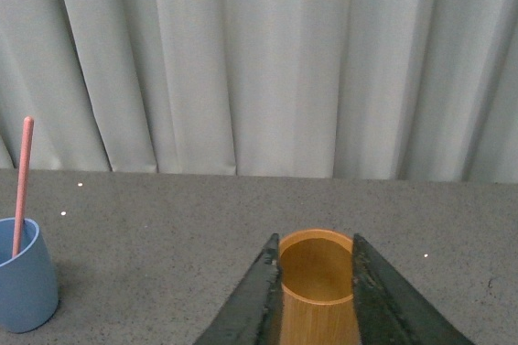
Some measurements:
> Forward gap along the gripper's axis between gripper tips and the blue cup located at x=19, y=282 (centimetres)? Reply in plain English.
The approach depth from the fingertips to the blue cup located at x=19, y=282 is about 17cm.
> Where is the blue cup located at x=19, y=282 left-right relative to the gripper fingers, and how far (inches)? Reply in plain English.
To be in line with the blue cup located at x=19, y=282, the fingertips should slide 10in to the left.
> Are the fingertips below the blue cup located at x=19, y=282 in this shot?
No.
